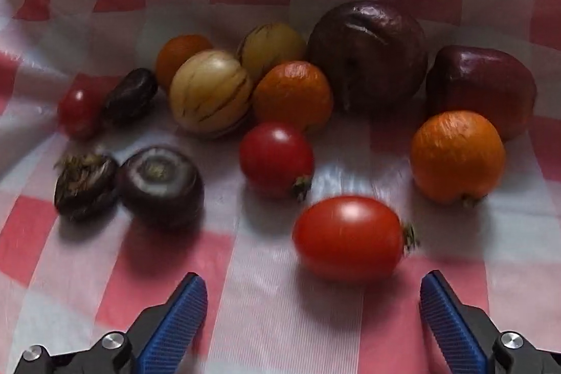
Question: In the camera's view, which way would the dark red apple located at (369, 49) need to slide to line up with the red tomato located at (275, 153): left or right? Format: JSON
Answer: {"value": "left"}

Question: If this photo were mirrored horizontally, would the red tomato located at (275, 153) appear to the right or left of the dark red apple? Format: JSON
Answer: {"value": "right"}

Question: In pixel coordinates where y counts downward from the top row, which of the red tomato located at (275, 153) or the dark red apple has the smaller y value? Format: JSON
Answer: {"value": "the dark red apple"}

